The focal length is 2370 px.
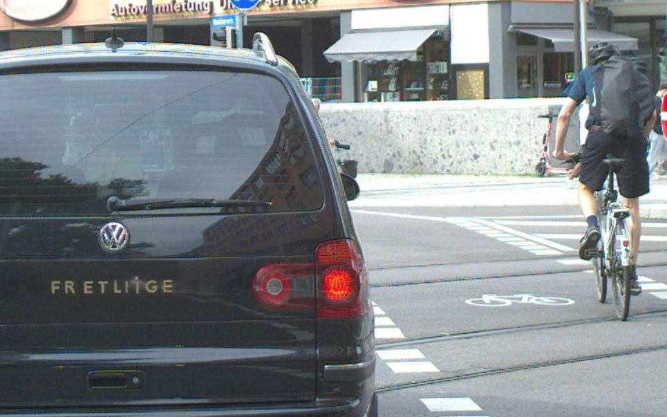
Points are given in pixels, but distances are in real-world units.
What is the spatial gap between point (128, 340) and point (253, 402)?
423 millimetres

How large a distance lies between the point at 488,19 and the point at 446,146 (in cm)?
889

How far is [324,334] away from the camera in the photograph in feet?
24.0

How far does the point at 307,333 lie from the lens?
7324mm

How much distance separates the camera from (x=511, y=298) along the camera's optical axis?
58.3ft

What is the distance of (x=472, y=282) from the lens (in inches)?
770

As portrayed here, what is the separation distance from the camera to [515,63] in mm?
55136

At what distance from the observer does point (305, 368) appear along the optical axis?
23.7 ft

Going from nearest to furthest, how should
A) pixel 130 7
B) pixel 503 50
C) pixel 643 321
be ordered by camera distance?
1. pixel 643 321
2. pixel 503 50
3. pixel 130 7

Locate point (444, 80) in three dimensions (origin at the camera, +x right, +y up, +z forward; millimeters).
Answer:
(2632, 3032, 56625)

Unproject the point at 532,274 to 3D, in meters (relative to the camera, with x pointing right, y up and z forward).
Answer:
(1.70, -0.56, 20.34)

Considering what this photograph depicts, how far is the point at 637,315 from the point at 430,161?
31.9m

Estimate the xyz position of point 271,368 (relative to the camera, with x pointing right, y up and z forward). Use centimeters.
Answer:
(-19, -48, 724)

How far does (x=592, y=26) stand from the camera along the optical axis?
186 feet

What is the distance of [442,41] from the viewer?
55465 millimetres

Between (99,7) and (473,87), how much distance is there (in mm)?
12861

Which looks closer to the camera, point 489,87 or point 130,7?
point 489,87

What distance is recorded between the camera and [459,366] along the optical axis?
535 inches

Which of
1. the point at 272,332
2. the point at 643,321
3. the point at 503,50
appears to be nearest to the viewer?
the point at 272,332

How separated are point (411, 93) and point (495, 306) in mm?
40255

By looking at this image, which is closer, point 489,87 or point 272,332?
point 272,332

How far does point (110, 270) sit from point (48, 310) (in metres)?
0.23
